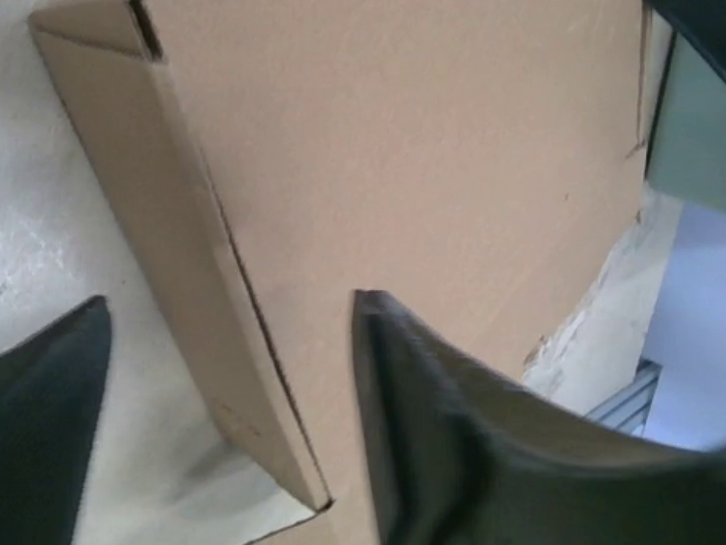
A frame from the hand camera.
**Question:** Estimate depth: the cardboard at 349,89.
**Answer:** about 0.184 m

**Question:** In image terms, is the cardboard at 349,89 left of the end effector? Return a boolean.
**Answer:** false

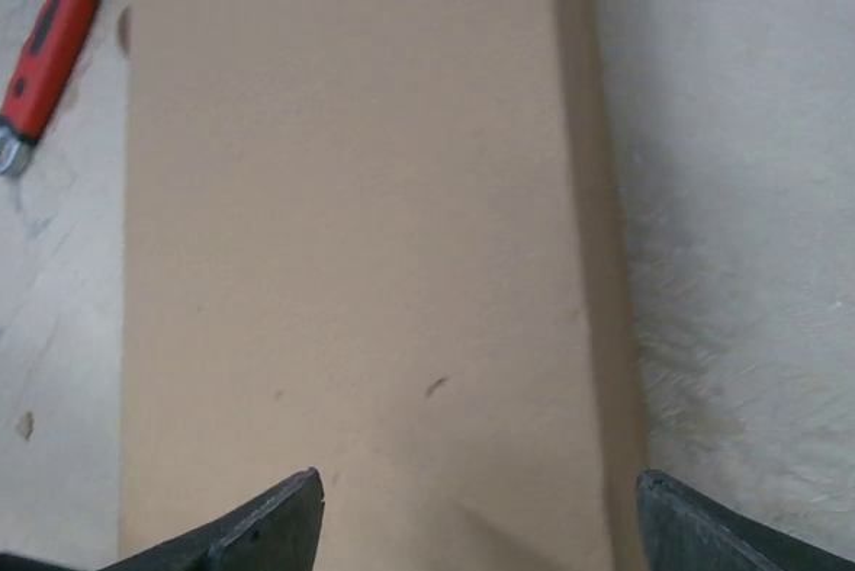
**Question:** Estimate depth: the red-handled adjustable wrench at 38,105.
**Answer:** about 0.382 m

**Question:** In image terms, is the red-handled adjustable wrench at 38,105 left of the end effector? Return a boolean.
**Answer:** true

